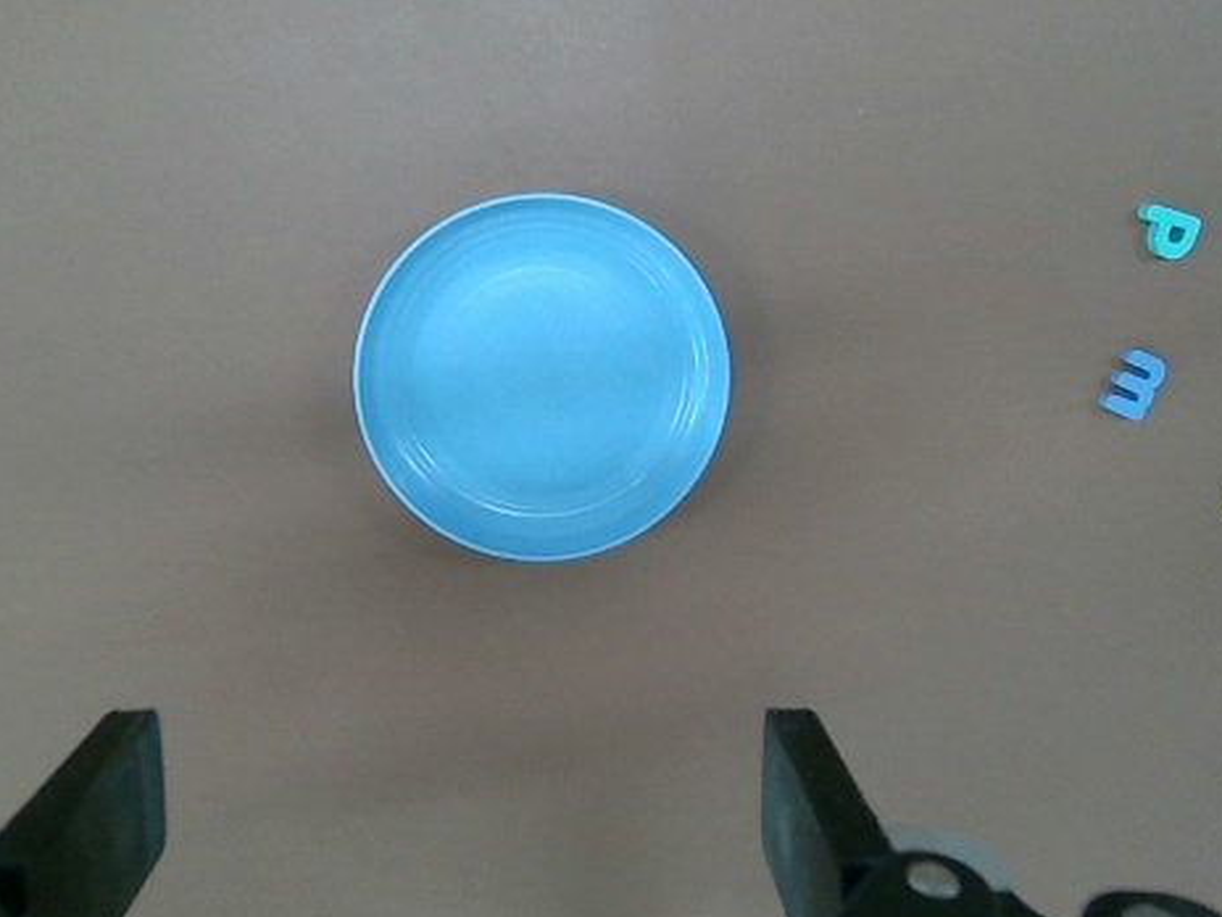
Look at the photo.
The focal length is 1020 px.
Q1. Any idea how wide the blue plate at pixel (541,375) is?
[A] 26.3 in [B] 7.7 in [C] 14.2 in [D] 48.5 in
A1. B

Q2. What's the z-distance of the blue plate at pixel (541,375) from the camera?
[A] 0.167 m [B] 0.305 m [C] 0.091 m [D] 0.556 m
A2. D

